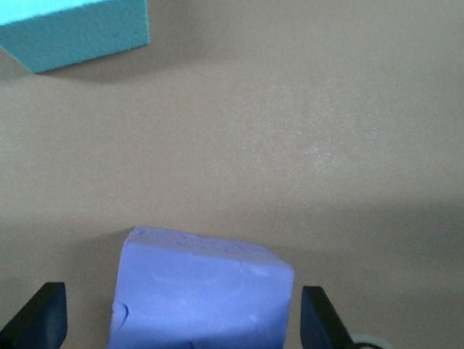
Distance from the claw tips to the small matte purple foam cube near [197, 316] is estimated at 3 centimetres.
